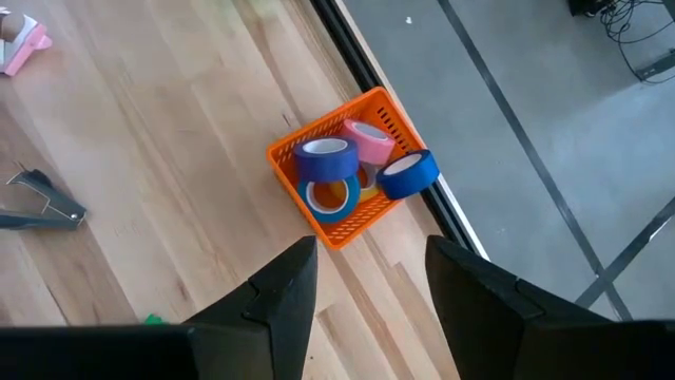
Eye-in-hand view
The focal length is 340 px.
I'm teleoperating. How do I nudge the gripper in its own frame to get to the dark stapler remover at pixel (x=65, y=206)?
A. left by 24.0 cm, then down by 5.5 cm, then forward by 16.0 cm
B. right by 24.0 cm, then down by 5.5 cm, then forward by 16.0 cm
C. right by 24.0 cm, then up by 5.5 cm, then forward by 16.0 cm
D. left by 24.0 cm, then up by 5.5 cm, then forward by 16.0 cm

A

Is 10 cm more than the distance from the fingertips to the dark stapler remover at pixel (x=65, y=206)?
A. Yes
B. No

B

